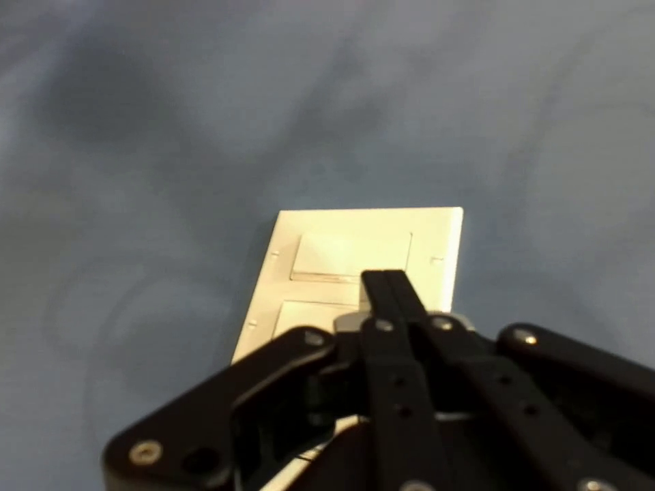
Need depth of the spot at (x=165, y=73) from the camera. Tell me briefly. Approximately 47.1 centimeters.
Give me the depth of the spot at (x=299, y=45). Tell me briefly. 41.5 centimeters, roughly.
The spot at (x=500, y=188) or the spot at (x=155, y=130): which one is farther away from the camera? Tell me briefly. Looks like the spot at (x=155, y=130).
